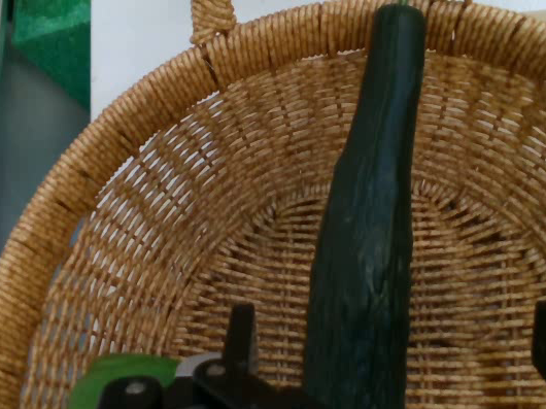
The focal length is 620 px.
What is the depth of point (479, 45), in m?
0.229
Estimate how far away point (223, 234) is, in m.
0.292
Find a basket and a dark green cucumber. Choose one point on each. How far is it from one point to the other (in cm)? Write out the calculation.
Basket: pixel (226, 141), depth ≈ 28.4 cm
Dark green cucumber: pixel (359, 327), depth ≈ 20.4 cm
Offset in the image plane ≈ 8.6 cm
Depth offset = 28.4 - 20.4 = 8.0 cm
Total distance = √(offset in the image plane² + depth offset²) = √(8.6² + 8.0²) = 11.7 cm
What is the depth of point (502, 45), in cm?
22.4
